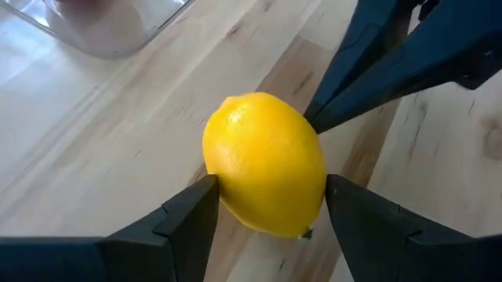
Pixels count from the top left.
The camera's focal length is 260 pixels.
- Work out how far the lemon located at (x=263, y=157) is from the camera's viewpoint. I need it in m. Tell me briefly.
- Seen from the camera, the lemon located at (x=263, y=157) lies at a depth of 0.096 m.
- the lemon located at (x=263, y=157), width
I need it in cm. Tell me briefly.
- The lemon located at (x=263, y=157) measures 6.1 cm across.
